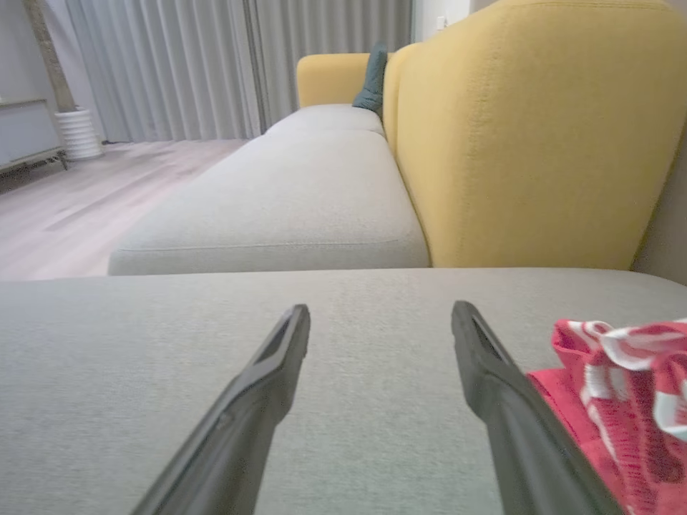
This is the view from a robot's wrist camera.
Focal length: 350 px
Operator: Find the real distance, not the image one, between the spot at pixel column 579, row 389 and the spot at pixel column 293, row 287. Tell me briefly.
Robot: Close to 0.9 feet.
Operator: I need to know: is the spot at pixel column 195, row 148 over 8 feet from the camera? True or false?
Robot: true
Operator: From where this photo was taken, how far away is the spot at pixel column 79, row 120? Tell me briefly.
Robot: Around 9.7 feet.
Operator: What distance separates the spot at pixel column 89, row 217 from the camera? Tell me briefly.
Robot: That's 5.9 feet.
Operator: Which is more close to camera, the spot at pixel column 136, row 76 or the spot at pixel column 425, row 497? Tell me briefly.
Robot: The spot at pixel column 425, row 497 is the nearer one.
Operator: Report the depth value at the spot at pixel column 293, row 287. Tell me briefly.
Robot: That's 1.3 feet.
